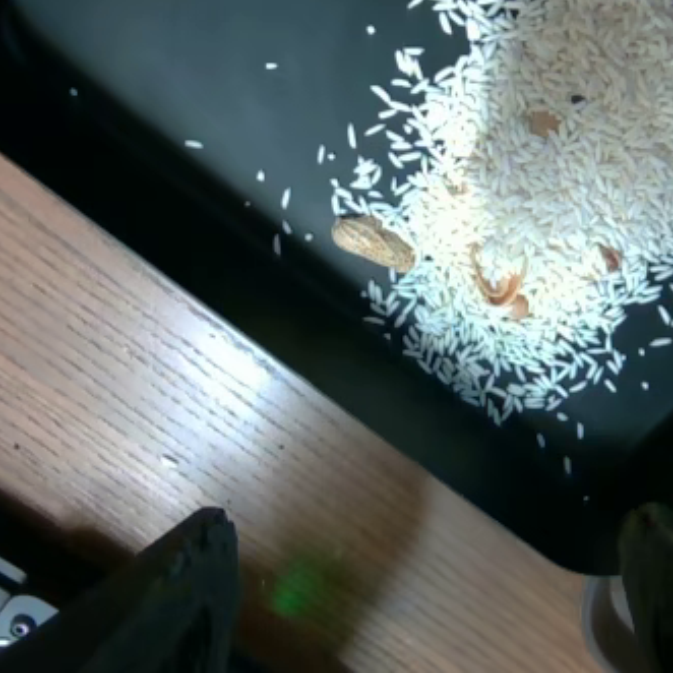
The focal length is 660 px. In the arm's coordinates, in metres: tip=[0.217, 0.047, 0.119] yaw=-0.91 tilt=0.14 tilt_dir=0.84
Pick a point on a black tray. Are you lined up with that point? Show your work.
Black tray: at (145, 25)
Going straight down, the gripper lands at: (432, 290)
Error right in the picture ≈ -0.087 m
Error up in the picture ≈ 0.080 m
Picture right, in the arm's axes = (cos(yaw), sin(yaw)) = (cos(-0.91), sin(-0.91)) = (0.614, -0.790)
Picture up, in the arm's axes = (-sin(yaw), cos(yaw)) = (0.790, 0.614)
Move = error right · picture right + error up · picture up = -0.087 · (0.614, -0.790) + 0.080 · (0.790, 0.614) = (0.010, 0.118) m
Goal = tip + move = (0.217, 0.047) + (0.010, 0.118) = (0.227, 0.165) m
Length of the move = √(0.010² + 0.118²) = 0.118 m
Lined up (within 0.02 m)? 0.118 ≥ 0.02, so no
